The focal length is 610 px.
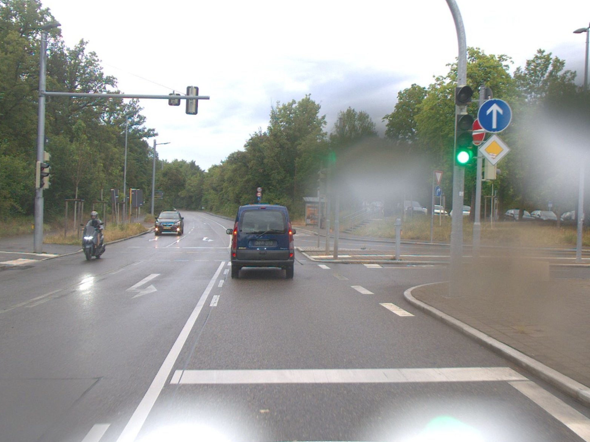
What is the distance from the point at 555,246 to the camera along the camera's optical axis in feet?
95.1

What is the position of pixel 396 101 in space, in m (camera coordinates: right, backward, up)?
(8.55, -50.91, 9.52)

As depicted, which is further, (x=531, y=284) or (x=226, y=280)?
(x=226, y=280)

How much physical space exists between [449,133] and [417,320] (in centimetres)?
3200

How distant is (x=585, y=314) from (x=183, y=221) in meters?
37.6

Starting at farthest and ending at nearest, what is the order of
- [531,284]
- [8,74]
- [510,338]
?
[8,74], [531,284], [510,338]

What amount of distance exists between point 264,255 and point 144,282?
2.85 metres

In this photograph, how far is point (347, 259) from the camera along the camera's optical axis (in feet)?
68.5

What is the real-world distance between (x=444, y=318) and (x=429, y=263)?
35.9ft

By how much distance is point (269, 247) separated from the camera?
14694 mm

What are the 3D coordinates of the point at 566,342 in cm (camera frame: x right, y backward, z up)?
(308, -687, -131)

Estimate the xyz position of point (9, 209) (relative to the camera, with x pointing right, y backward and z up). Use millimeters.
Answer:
(-16546, -35776, 655)

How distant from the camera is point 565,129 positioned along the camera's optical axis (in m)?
33.9

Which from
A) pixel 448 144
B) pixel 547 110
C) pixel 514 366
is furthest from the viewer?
pixel 448 144

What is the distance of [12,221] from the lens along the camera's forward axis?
36.4m

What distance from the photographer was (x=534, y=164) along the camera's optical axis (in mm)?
41831

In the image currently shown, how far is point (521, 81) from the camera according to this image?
4239 cm

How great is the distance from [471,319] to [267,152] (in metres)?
67.5

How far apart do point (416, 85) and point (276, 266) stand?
39294mm

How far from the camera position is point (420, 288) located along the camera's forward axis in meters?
12.4

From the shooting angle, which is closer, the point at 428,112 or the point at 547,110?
the point at 547,110

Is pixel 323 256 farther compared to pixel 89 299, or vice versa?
pixel 323 256

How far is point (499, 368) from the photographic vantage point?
20.4ft
